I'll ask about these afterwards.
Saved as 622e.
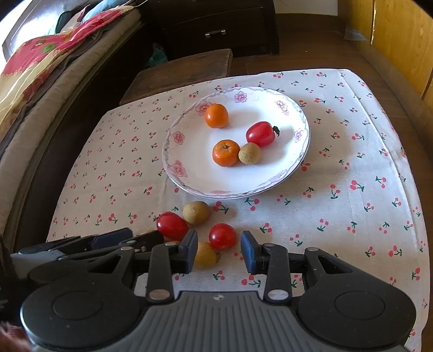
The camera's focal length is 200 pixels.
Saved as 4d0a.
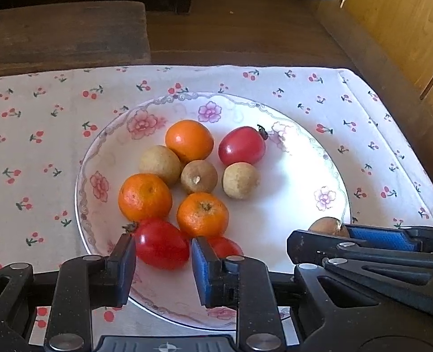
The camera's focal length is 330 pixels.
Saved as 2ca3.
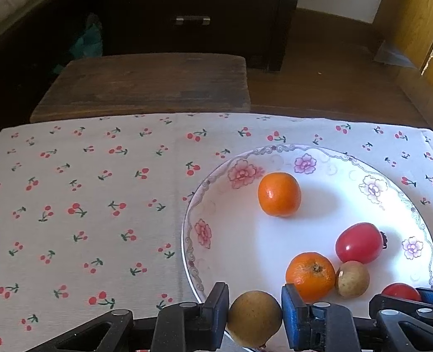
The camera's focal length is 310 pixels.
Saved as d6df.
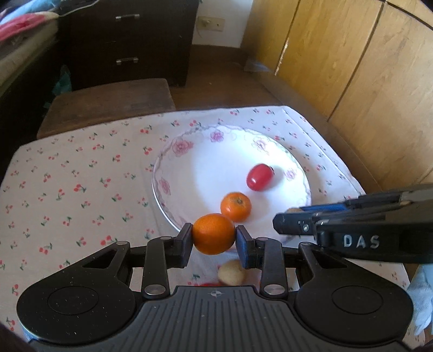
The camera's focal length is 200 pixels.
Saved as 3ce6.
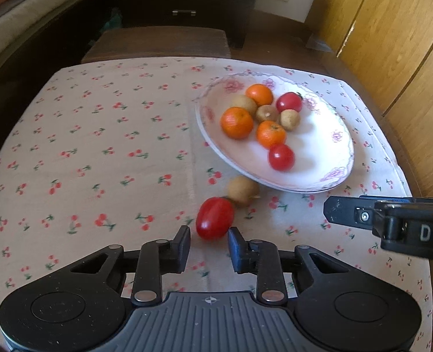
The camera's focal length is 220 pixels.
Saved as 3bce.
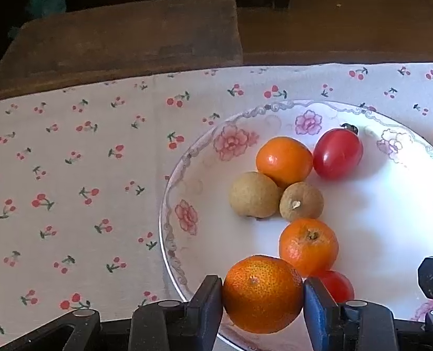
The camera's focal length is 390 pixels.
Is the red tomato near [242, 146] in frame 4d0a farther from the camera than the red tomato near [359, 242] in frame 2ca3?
yep
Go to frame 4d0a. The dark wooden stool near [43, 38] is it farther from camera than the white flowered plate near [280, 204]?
yep
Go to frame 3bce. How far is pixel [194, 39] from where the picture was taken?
approx. 38.7 cm
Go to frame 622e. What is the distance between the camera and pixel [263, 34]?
approx. 69.3 cm
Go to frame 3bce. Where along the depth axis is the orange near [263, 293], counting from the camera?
approx. 13.8 cm
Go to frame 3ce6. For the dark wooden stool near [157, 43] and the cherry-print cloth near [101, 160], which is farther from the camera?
the dark wooden stool
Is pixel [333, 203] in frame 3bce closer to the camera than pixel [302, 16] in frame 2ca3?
yep
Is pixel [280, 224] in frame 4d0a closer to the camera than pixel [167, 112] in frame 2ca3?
yep
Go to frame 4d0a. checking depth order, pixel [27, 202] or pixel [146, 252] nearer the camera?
pixel [146, 252]
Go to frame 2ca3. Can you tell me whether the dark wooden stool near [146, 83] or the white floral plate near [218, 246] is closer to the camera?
the white floral plate
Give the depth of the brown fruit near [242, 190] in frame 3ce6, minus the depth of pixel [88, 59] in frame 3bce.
-19.5 cm
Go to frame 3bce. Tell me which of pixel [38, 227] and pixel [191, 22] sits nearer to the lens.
pixel [38, 227]
